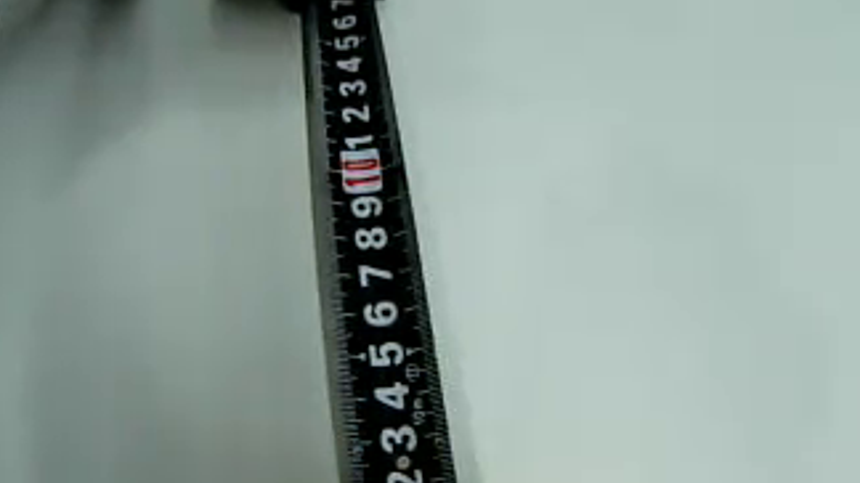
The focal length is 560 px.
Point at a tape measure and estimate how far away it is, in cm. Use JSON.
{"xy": [386, 372], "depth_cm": 11.8}
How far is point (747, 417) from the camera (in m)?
0.135
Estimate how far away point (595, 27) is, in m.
0.184
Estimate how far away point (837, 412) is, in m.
0.134
